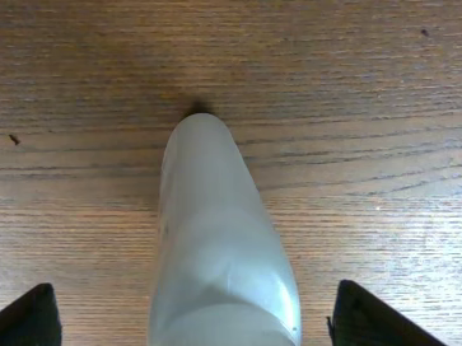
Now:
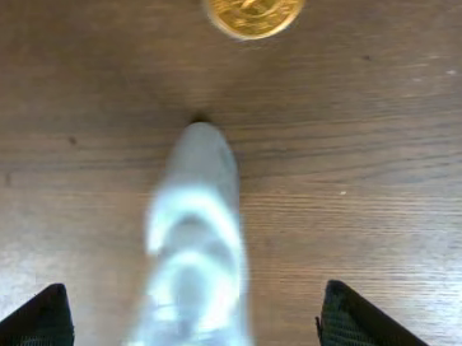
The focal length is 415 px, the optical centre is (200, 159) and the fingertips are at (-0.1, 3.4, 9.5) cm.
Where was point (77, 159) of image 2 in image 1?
[20, 165]
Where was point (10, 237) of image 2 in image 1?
out of view
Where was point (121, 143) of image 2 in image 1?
[85, 142]
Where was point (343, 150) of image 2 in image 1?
[382, 154]
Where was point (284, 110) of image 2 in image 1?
[311, 100]
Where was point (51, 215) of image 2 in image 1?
out of view
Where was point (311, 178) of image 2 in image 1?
[339, 190]
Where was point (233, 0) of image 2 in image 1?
out of view
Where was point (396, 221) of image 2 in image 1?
[436, 242]
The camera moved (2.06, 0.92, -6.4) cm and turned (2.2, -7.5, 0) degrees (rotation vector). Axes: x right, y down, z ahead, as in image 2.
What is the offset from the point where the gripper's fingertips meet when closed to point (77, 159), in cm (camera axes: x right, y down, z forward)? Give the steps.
In image 1: (20, 165)
Lens distortion: small
Without the rotation = (20, 165) rotated by (-2.2, 7.5, 0) degrees = (81, 180)
Disparity in y = 180 - 159 = 21 px
Pixels from centre = 180 - 159 = 21 px
Depth = (focal length × move down - pixels from centre × move ahead) / disparity = (415 × 0.92 - 21 × (-6.4)) / 21 = (381.8 - (-134.4)) / 21 = 516.2 / 21 = 24.6 cm
Right of the camera = (x - centre x) × depth / focal length = (77 - 200) × 24.6 / 415 = -7.3 cm
Down from the camera = (y - centre y) × depth / focal length = (159 - 159) × 24.6 / 415 = 0.0 cm
From the fingertips = (right, down, depth) - fingertips = (-7.3, 0.0, 24.6) - (-0.1, 3.4, 9.5) = (-7.2, -3.4, 15.1) cm
Between the fingers? no
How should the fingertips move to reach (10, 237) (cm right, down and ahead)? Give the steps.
In image 1: out of view, so can't triangulate
Depth ≈ 26.1 cm
Right of the camera = (x - centre x) × depth / focal length = (10 - 200) × 26.1 / 415 = -11.9 cm
Down from the camera = (y - centre y) × depth / focal length = (237 - 159) × 26.1 / 415 = 4.9 cm
From the fingertips = (right, down, depth) - fingertips = (-11.9, 4.9, 26.1) - (-0.1, 3.4, 9.5) = (-11.8, 1.5, 16.6) cm
Between the fingers? no
